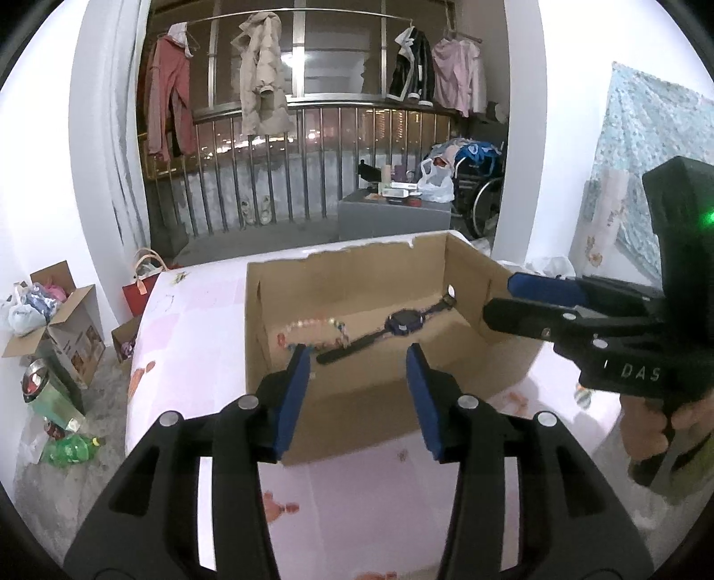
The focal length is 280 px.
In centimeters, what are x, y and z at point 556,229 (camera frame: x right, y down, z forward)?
(111.1, -32.0, 124.6)

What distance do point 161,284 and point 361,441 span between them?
1.844 feet

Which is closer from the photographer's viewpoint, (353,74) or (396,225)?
(396,225)

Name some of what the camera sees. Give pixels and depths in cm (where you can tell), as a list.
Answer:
- multicoloured bead bracelet [338, 326]
- open cardboard box [253, 320]
- pink patterned table [192, 320]: 40.6 cm
- grey cabinet [393, 219]: 126.1 cm
- green bottle [71, 446]
- dark watch [404, 322]: 37.5 cm

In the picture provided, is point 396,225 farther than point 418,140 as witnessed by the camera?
No

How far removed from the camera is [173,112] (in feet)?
4.26

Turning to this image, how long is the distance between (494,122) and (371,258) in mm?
2129

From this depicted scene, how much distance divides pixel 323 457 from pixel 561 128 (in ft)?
5.27

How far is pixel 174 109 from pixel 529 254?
2.45m

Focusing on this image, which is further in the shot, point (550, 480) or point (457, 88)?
point (457, 88)

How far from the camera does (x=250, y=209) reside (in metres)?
2.16

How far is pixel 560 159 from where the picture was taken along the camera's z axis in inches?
40.57

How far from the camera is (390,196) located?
1.33 metres

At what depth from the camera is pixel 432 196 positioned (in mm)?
1303

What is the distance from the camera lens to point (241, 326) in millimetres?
399

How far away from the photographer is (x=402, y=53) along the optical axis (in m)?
1.55

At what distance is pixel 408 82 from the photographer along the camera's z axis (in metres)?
1.63

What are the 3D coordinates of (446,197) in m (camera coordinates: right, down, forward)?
(0.440, -0.451, 1.311)
